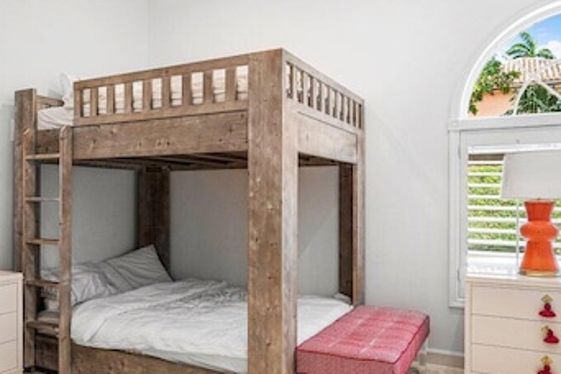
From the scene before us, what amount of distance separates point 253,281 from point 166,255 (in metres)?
2.14

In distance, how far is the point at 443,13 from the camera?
11.9ft

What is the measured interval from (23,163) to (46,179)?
1.24 feet

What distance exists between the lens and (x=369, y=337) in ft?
9.04

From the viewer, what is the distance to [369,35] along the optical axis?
3828 mm

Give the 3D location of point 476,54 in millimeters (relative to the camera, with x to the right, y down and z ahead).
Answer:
(1277, -859, 3500)

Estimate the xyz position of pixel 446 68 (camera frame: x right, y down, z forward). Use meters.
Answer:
(1.11, -0.79, 3.58)

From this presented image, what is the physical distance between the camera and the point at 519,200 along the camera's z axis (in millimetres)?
3218

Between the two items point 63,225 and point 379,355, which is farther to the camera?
point 63,225

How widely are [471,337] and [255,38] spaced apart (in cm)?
275

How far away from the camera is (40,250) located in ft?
11.0

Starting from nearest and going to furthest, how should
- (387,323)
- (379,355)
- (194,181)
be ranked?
(379,355) < (387,323) < (194,181)

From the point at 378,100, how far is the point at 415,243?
1050mm

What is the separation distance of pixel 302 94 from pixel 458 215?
145 cm

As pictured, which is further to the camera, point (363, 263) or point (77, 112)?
point (363, 263)

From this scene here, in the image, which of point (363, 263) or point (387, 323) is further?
point (363, 263)

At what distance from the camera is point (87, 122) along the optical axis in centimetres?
303

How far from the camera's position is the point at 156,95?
113 inches

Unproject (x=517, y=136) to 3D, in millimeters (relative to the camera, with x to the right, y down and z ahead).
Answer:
(1498, -310, 3379)

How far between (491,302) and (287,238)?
4.14 ft

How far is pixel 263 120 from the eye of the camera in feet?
8.26

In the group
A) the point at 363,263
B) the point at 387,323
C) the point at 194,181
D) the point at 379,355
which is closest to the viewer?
the point at 379,355

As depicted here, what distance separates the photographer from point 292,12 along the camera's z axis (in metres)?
4.08
